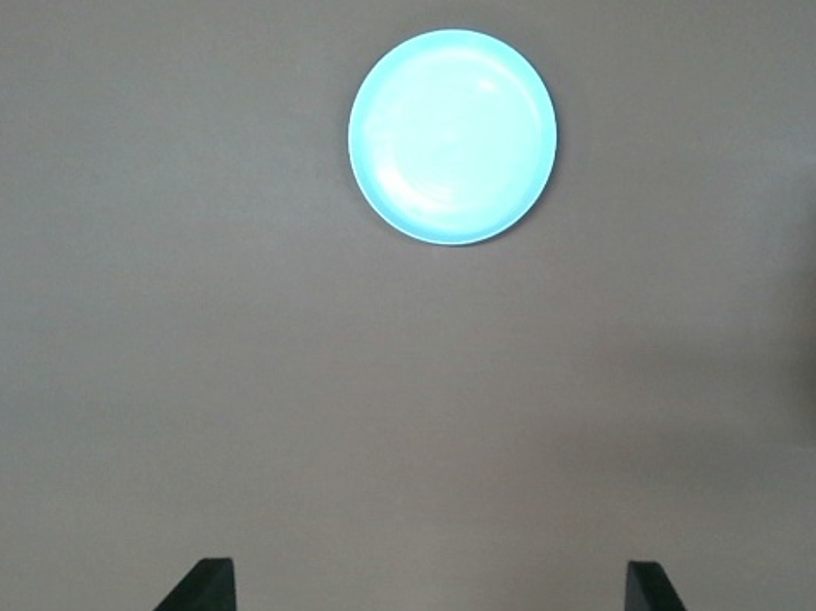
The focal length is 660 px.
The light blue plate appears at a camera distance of 59.1 centimeters.
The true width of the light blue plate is 18.4 centimeters.
